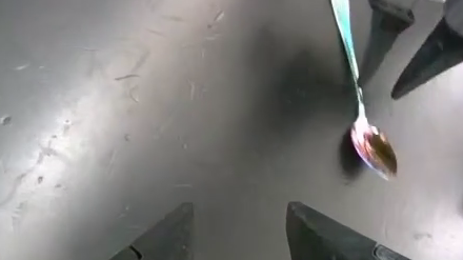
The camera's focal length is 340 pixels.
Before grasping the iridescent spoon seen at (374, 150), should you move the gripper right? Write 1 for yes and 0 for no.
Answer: 1
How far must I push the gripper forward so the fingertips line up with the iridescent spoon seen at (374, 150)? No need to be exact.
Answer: 7 inches
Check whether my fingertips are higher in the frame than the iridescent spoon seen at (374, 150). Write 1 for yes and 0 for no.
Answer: 0
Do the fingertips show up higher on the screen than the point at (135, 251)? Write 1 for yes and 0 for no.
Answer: 1
